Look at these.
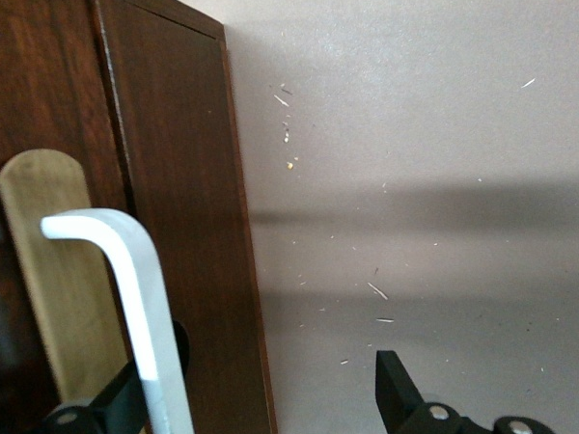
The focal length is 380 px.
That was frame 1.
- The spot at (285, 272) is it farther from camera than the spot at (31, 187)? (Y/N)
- Y
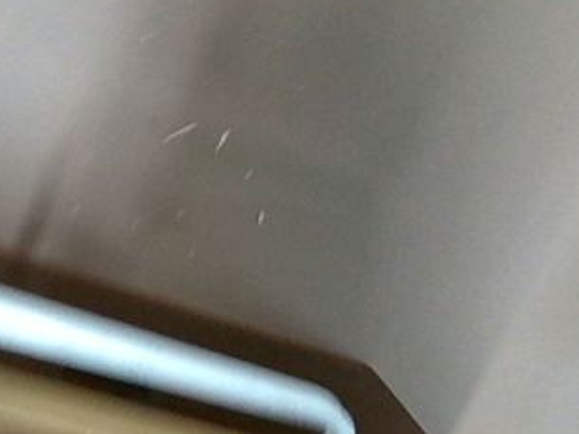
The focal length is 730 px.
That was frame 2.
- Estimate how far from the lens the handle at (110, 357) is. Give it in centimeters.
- Approximately 24 cm
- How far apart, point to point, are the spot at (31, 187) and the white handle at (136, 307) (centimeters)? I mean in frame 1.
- Approximately 5 cm
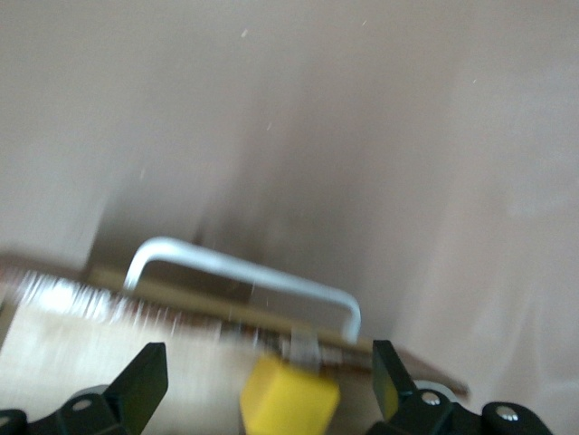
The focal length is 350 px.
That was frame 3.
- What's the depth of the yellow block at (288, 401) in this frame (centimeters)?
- Approximately 24 cm
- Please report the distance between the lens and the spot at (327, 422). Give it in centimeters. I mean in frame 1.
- Approximately 30 cm
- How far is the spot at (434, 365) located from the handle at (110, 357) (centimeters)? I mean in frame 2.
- Approximately 27 cm
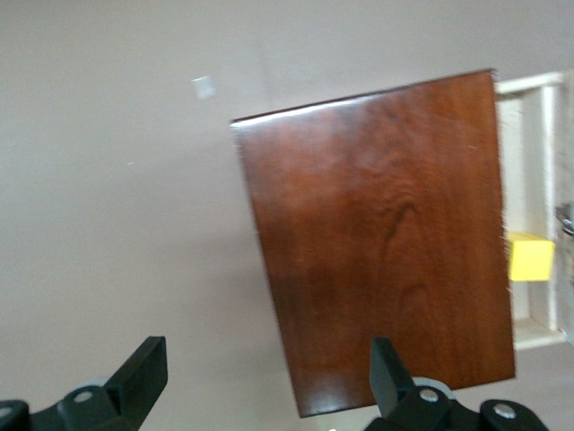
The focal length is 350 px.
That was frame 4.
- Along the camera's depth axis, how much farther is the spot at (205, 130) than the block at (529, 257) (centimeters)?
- Approximately 12 cm
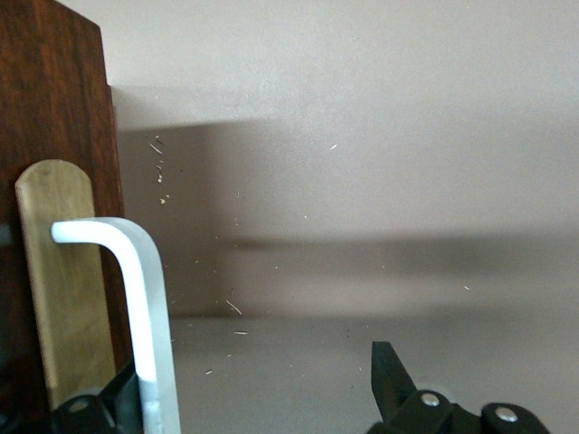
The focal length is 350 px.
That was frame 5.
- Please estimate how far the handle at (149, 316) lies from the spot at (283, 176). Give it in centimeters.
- Approximately 17 cm
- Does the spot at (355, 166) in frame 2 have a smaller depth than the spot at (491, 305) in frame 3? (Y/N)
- Y
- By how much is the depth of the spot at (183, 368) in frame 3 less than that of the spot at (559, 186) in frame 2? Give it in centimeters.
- 17 cm
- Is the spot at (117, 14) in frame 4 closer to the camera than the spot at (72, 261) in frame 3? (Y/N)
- N
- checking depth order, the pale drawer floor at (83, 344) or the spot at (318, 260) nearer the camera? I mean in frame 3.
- The pale drawer floor at (83, 344)
